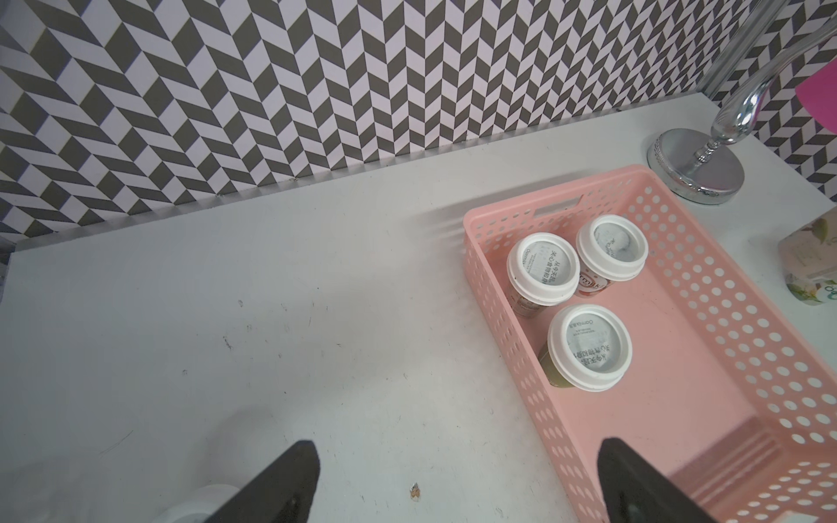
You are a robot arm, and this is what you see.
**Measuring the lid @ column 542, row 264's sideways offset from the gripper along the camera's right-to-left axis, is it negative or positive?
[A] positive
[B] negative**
B

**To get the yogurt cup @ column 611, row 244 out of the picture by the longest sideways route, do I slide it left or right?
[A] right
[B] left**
B

